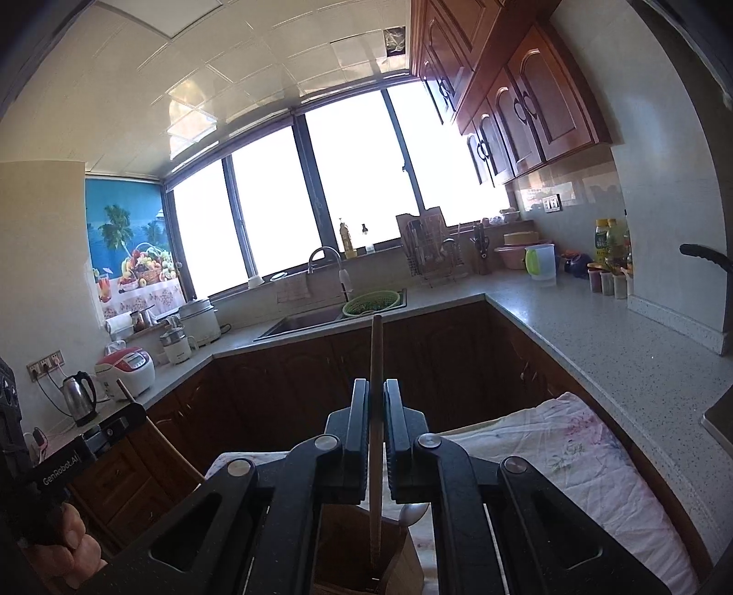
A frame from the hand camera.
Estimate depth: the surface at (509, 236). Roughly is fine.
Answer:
141 centimeters
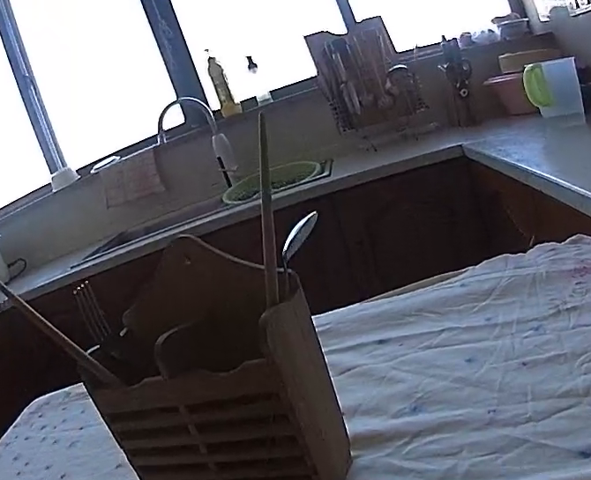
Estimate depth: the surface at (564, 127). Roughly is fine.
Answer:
113 centimeters
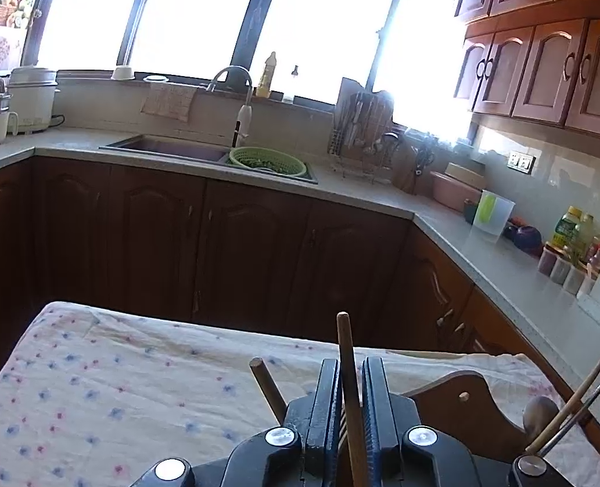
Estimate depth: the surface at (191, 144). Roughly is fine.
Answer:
149 centimeters
